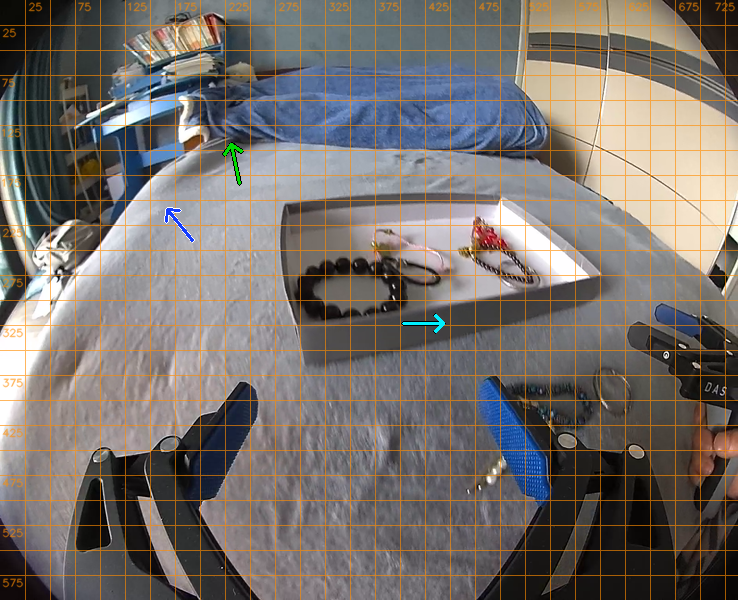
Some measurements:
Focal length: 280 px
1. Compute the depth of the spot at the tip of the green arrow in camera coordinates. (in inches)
28.8
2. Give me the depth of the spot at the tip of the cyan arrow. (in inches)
7.1
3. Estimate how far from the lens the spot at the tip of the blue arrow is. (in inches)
14.0
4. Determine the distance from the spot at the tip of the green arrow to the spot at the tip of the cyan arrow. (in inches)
35.8
